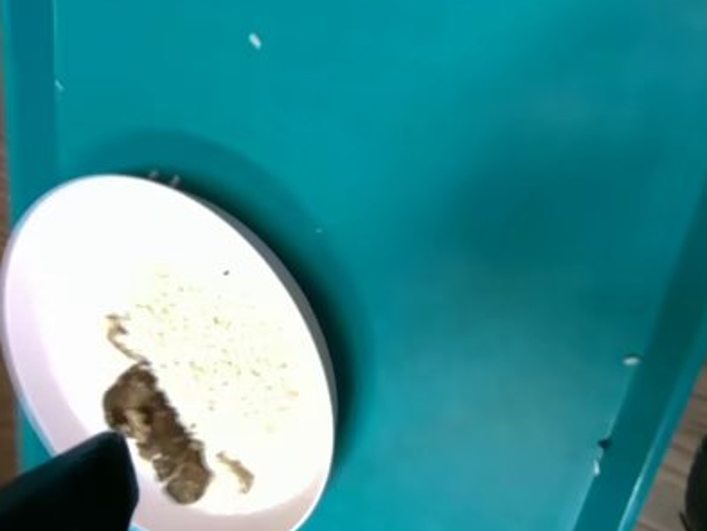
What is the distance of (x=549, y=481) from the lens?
22.7 cm

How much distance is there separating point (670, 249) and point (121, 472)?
0.556 ft

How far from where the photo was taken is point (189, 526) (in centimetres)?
30.2

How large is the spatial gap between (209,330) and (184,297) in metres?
0.019

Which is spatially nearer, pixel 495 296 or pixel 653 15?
pixel 653 15

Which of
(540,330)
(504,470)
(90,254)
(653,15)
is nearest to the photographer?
(653,15)

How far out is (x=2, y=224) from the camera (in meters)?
0.325

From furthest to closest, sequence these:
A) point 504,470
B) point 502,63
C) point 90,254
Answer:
point 90,254, point 504,470, point 502,63

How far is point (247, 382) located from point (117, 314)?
0.075 m

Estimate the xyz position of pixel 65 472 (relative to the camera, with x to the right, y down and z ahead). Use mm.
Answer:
(-39, 28, 83)

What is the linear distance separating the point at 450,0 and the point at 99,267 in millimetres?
200

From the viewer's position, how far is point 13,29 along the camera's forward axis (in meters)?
0.261

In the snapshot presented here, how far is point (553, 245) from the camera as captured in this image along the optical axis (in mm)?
200

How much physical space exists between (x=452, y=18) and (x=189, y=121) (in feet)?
0.390

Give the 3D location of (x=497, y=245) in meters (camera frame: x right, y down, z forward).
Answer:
(0.053, -0.007, 0.208)

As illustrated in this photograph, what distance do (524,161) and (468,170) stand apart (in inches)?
0.79

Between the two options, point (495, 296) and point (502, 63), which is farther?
point (495, 296)

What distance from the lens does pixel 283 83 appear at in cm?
22.6

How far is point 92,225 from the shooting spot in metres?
0.278

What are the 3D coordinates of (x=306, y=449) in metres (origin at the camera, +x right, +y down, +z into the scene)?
(-0.020, 0.082, 0.265)

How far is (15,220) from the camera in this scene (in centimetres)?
29.5

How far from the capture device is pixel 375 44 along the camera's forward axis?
0.677ft

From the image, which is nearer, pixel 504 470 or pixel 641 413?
pixel 641 413
